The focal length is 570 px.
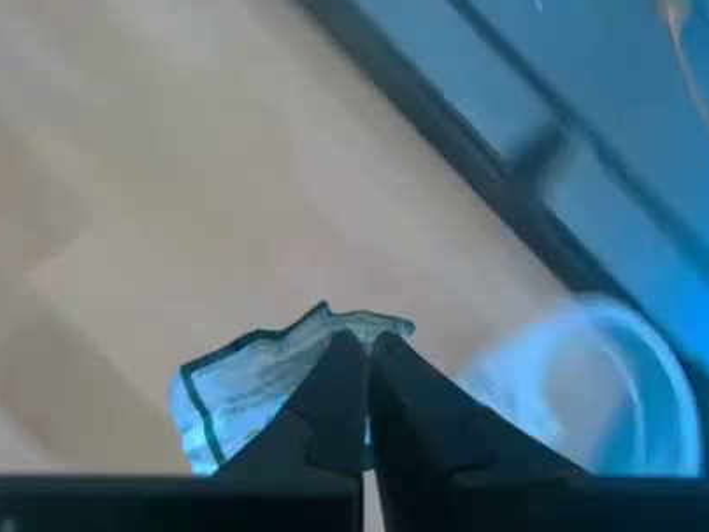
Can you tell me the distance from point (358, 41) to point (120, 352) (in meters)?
0.25

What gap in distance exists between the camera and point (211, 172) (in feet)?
1.04

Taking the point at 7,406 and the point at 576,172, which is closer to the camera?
the point at 7,406

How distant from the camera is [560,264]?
1.314 feet

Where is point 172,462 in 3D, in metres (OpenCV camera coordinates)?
(-0.087, 0.094, 0.263)

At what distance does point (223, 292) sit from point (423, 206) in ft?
0.48

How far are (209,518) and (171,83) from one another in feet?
1.07

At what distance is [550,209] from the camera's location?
1.309 feet

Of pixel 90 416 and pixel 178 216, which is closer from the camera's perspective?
pixel 90 416

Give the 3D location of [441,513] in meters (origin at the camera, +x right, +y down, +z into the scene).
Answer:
(0.009, 0.027, 0.063)

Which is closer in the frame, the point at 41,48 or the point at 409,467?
the point at 409,467

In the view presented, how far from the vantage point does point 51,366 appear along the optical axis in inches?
9.92

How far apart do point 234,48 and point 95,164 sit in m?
0.12

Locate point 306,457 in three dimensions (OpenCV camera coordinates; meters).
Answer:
(-0.005, 0.020, 0.060)

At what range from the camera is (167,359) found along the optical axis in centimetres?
27.6

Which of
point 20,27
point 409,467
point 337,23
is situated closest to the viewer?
point 409,467

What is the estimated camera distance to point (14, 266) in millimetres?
257

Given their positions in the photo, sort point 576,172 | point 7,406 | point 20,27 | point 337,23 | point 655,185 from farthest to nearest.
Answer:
point 655,185 → point 576,172 → point 337,23 → point 20,27 → point 7,406

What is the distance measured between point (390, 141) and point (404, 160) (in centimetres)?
1.6

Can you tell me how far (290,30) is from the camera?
1.212 feet

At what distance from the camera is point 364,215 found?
1.153 feet

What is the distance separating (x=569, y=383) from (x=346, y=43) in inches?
10.45

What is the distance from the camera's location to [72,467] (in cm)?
24.4
